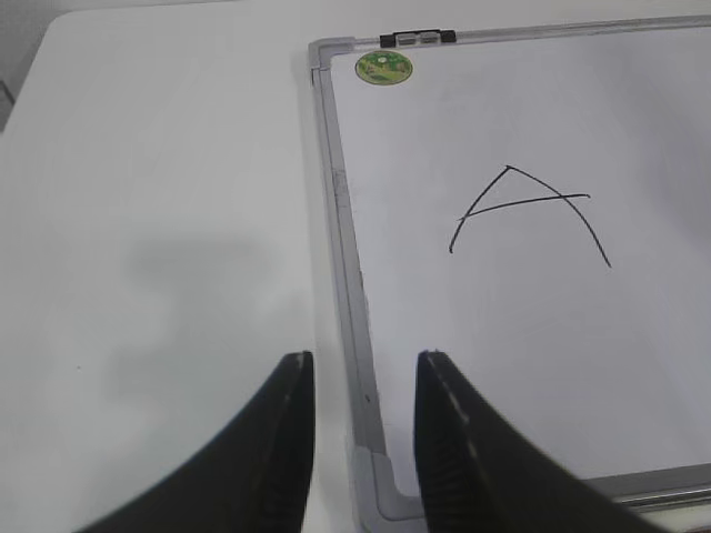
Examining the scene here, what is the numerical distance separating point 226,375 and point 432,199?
19.9cm

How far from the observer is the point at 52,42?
55.1 centimetres

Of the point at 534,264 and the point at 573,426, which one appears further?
the point at 534,264

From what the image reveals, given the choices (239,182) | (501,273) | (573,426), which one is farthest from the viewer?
(239,182)

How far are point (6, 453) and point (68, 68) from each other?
0.369 meters

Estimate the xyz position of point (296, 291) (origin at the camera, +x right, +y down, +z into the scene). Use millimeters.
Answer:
(-40, 29, 367)

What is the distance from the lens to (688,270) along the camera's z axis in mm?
377

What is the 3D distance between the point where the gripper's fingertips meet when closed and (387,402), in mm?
207

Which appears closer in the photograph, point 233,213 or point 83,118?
point 233,213

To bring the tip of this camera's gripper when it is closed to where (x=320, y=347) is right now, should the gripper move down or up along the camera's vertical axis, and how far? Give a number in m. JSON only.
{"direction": "down", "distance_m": 0.026}

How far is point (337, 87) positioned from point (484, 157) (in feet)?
0.508

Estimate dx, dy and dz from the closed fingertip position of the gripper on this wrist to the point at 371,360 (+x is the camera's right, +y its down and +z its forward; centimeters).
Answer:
(0.7, 3.3, 21.5)

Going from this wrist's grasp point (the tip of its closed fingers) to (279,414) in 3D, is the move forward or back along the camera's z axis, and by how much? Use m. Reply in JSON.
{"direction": "back", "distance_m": 0.031}

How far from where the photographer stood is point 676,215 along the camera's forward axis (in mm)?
407

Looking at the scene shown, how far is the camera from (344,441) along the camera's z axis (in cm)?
30.6

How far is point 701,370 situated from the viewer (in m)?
0.332

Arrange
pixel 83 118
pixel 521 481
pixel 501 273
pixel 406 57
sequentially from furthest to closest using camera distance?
pixel 406 57 > pixel 83 118 > pixel 501 273 > pixel 521 481

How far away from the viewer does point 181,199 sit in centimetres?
42.0

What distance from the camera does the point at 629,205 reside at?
413 millimetres

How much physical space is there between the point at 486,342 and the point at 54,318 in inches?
10.85

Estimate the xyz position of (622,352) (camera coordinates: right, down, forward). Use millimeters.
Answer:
(164, 64, 339)

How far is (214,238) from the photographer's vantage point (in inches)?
15.59

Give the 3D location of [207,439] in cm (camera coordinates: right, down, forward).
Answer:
(-8.3, 10.6, 30.7)

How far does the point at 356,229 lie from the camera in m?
0.400

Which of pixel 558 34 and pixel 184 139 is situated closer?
pixel 184 139

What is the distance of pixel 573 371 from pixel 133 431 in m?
0.258

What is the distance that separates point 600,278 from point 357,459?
205mm
